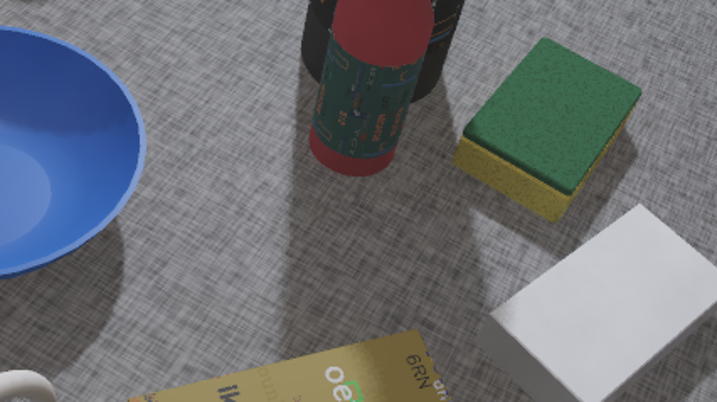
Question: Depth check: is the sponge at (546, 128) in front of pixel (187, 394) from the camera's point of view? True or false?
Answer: false

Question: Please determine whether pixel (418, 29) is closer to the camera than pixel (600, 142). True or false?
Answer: true

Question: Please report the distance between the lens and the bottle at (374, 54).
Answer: 518 mm

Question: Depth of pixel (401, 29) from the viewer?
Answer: 510 mm

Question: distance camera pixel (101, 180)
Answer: 529 mm

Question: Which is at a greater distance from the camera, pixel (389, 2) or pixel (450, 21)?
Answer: pixel (450, 21)

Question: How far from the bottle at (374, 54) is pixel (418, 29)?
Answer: 24 mm

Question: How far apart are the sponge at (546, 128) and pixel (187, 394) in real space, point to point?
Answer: 264 mm

